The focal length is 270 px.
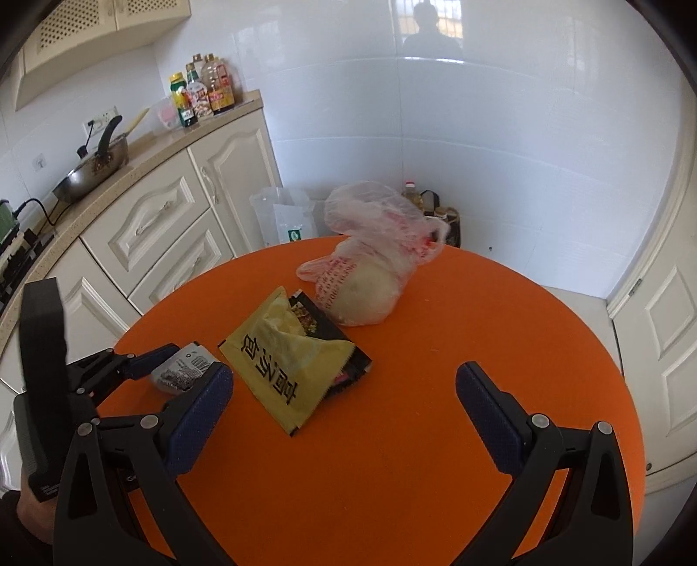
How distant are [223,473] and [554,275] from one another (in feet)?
4.428

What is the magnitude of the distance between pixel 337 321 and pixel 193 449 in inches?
5.86

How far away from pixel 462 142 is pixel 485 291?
769 millimetres

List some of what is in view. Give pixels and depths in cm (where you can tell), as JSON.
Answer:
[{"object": "white door", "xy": [670, 314]}, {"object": "table", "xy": [479, 314], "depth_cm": 20.0}, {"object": "bag", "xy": [370, 278], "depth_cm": 19.0}, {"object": "pan", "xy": [92, 170]}, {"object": "yellow packet", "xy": [287, 361], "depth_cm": 17.2}]

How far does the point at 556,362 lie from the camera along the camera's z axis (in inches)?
6.22

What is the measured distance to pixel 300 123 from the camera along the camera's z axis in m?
0.877

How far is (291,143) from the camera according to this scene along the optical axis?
3.128 ft

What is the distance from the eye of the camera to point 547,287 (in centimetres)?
100.6

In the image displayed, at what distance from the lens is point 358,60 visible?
0.637 meters

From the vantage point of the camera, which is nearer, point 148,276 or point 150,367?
point 150,367

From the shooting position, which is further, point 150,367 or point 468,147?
point 468,147

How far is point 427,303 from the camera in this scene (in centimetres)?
21.4

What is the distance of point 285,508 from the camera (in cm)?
12.0

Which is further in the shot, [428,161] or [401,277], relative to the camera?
[428,161]

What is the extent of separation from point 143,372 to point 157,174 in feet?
2.038

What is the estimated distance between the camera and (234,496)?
0.411ft

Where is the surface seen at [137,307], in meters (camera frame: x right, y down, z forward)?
(-0.563, 0.057, 0.577)

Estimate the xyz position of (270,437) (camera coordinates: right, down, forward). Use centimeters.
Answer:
(-4.9, 10.2, 15.5)
